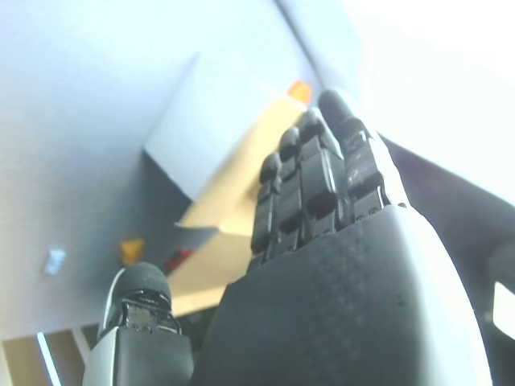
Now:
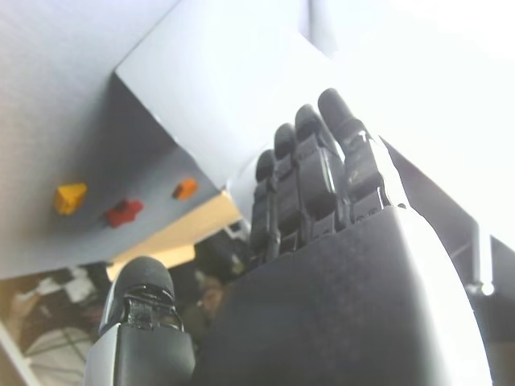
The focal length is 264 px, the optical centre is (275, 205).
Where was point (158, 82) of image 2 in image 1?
[169, 148]
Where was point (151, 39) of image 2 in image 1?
[164, 118]
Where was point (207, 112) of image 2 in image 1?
[201, 163]
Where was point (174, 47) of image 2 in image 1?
[178, 119]
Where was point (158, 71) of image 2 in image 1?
[169, 140]
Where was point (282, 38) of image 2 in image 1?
[251, 89]
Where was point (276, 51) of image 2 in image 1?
[247, 101]
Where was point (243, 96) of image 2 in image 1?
[225, 143]
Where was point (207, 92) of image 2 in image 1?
[200, 147]
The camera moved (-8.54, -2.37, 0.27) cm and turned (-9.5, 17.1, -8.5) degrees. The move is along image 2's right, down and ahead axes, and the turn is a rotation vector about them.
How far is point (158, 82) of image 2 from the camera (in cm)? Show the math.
In image 1: (169, 148)
Lens distortion: small
Corrected for the turn = (169, 148) rotated by (9.5, -17.1, 8.5) degrees = (67, 57)
Parallax in x = 67 − 158 = -91 px
Pixels from centre = 67 − 275 = -208 px
Depth = (focal length × move right − pixels from centre × move ahead) ÷ parallax = (264 × (-8.54) − (-208) × 0.27) ÷ (-91) = (-2254.56 − (-56.16)) ÷ (-91) = -2198.4 ÷ (-91) = 24.2 cm
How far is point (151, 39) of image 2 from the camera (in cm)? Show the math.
In image 1: (164, 118)
Lens distortion: small
Corrected for the turn = (164, 118) rotated by (9.5, -17.1, 8.5) degrees = (62, 14)
Parallax in x = 62 − 151 = -89 px
Pixels from centre = 62 − 275 = -213 px
Depth = (focal length × move right − pixels from centre × move ahead) ÷ parallax = (264 × (-8.54) − (-213) × 0.27) ÷ (-89) = (-2254.56 − (-57.51)) ÷ (-89) = -2197.05 ÷ (-89) = 24.7 cm
